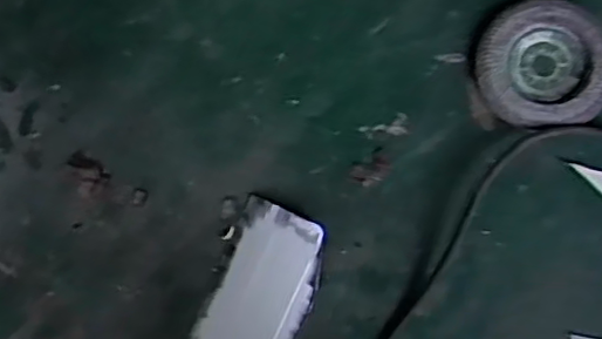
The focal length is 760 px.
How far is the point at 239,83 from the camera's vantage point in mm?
572

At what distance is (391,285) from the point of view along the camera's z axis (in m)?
0.547

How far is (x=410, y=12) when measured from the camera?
0.554m

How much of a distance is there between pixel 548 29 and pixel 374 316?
23.7 cm

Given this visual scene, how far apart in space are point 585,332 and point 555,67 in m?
0.185

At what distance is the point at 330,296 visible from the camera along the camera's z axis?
1.805 feet

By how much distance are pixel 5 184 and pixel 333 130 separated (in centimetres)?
26.1

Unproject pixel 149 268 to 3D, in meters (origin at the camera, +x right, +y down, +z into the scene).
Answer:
(-0.115, 0.075, 0.570)

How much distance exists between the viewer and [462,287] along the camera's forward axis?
21.28 inches

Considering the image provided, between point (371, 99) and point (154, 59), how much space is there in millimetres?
171

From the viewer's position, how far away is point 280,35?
1.877ft

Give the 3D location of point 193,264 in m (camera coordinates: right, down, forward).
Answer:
(-0.080, 0.071, 0.565)

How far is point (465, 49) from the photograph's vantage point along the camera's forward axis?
0.552m

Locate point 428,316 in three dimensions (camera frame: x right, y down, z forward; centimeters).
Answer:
(8.9, 10.3, 53.8)

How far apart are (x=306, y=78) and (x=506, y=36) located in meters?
0.146

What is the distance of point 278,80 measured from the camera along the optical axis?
56.7 cm

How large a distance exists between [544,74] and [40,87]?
1.255 feet

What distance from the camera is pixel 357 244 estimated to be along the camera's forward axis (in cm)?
54.9
